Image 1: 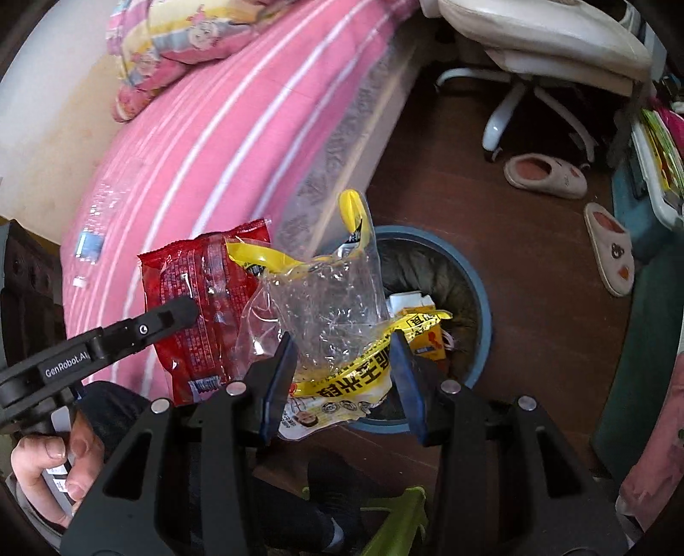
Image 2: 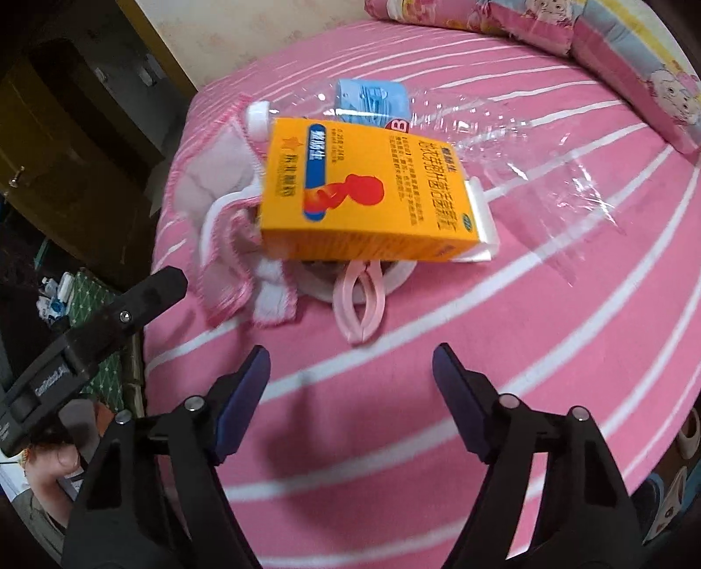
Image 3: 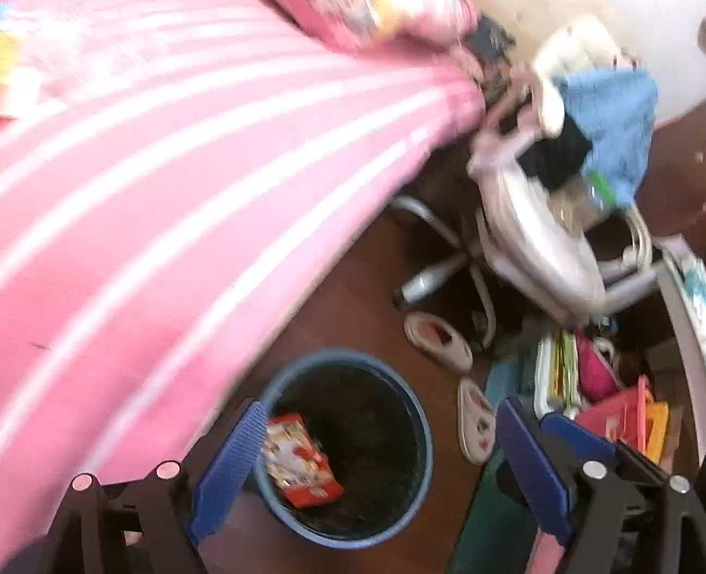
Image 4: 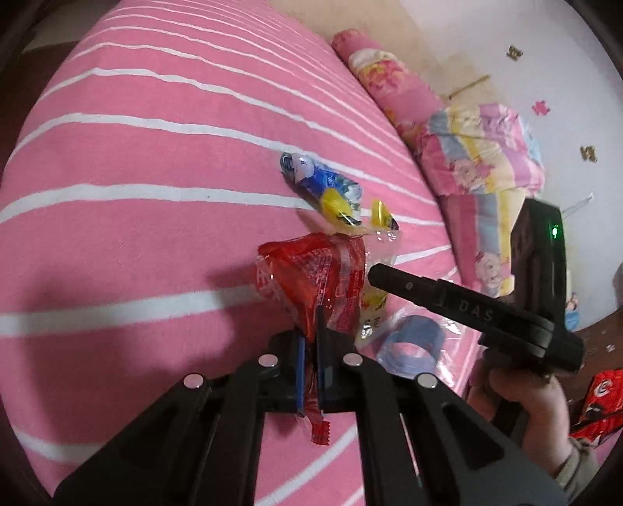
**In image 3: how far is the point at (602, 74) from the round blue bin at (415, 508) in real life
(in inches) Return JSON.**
{"answer_in": 49.3}

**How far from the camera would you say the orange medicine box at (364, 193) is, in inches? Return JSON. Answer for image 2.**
{"answer_in": 4.8}

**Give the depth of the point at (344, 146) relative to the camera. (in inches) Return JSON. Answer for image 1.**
{"answer_in": 17.7}

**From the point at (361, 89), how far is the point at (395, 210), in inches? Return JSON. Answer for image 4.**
{"answer_in": 21.5}

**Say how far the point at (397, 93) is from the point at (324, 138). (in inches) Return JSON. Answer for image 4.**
{"answer_in": 23.0}

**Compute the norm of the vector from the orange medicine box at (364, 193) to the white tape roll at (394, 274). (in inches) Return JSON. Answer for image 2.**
{"answer_in": 2.8}

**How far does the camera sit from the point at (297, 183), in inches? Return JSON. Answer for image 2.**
{"answer_in": 4.6}

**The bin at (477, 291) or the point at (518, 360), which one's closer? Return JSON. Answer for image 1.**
{"answer": "bin at (477, 291)"}

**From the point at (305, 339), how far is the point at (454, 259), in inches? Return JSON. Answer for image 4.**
{"answer_in": 26.2}

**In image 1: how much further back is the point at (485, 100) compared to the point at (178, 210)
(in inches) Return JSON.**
{"answer_in": 15.4}

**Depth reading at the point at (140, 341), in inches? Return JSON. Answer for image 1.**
{"answer_in": 4.4}

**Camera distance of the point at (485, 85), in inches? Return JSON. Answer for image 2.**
{"answer_in": 10.8}

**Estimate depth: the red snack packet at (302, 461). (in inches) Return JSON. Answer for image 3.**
{"answer_in": 21.6}

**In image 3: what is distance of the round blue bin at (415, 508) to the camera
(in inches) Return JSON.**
{"answer_in": 15.2}

